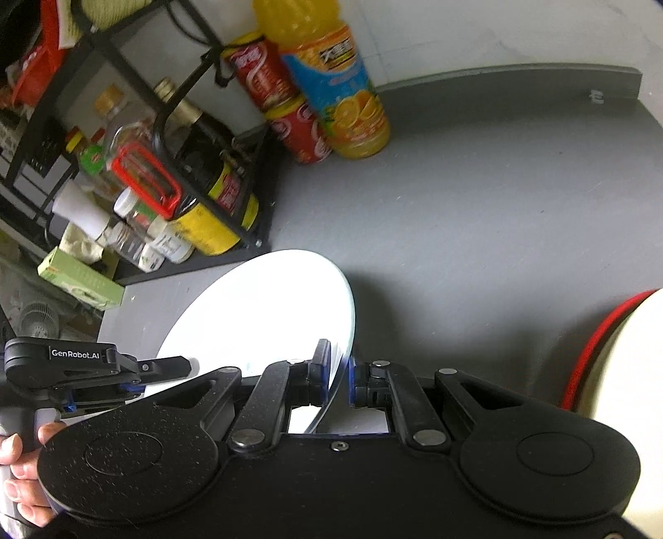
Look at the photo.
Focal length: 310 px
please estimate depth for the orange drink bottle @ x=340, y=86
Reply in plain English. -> About 258 millimeters from the camera.
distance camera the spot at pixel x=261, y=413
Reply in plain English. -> The camera is 65 millimeters from the spot at pixel x=261, y=413.
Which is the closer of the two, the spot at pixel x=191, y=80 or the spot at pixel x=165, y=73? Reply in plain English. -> The closer one is the spot at pixel x=191, y=80.
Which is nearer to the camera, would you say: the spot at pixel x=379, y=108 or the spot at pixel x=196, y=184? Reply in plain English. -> It looks like the spot at pixel x=196, y=184 is nearer.
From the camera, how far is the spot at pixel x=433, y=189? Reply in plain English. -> The camera is 262 millimeters from the spot at pixel x=433, y=189.
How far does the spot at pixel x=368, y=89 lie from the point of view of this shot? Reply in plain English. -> The camera is 274 millimeters from the spot at pixel x=368, y=89.
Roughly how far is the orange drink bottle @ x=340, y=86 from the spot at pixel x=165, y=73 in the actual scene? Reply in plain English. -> My estimate is 249 millimeters.
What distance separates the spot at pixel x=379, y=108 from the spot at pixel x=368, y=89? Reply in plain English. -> It comes to 29 millimeters.
